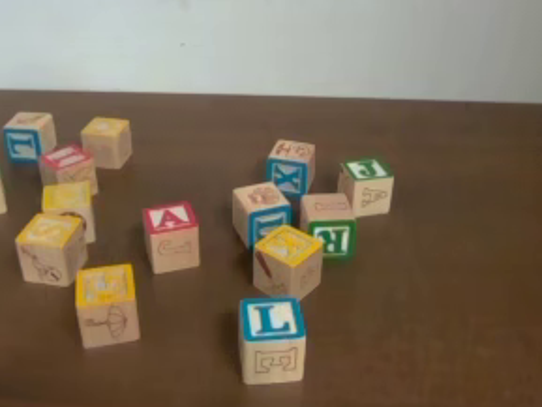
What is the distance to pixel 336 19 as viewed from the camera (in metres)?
0.583

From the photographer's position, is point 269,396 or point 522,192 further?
point 522,192

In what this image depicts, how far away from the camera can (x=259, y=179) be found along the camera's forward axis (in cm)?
48.3

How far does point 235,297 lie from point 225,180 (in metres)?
0.135

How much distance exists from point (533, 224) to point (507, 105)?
0.729 ft

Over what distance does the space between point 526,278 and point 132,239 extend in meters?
0.255

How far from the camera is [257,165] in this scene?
50.0 cm

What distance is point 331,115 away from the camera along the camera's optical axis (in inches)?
23.16

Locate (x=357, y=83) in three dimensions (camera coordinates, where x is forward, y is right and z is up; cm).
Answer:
(62.1, 8.8, 12.3)

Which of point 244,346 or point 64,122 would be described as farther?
point 64,122

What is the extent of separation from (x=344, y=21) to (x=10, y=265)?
14.90 inches

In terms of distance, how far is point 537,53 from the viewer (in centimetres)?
60.3

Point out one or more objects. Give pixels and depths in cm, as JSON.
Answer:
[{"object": "cube", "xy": [171, 231], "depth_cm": 37.0}]

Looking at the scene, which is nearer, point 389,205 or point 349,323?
point 349,323

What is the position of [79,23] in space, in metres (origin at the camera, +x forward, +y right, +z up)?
(0.583, -0.188, 0.177)

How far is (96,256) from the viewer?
1.294 feet

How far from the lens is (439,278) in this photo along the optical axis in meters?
0.386

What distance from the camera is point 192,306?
356 millimetres
